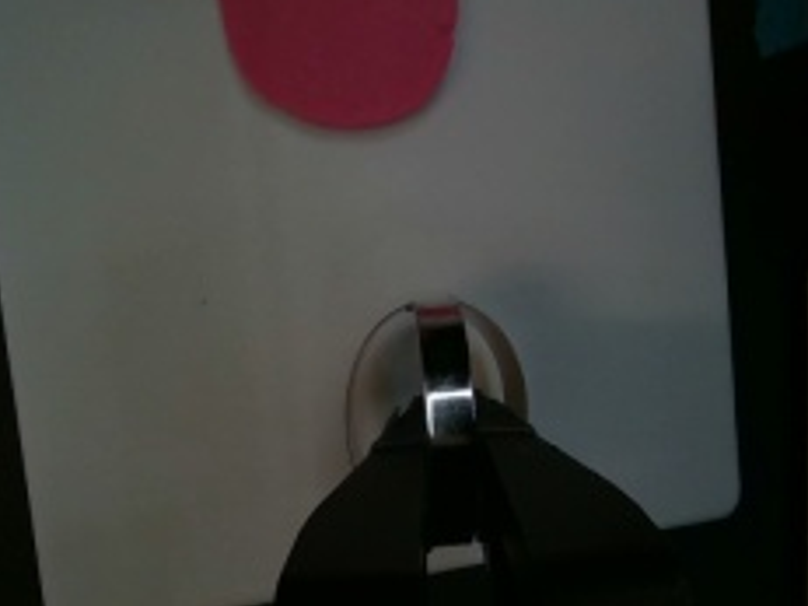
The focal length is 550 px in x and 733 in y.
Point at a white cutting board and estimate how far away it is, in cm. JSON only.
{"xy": [194, 274], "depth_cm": 18.5}
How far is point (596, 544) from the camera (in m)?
0.08
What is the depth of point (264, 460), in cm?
19.1
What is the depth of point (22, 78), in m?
0.18
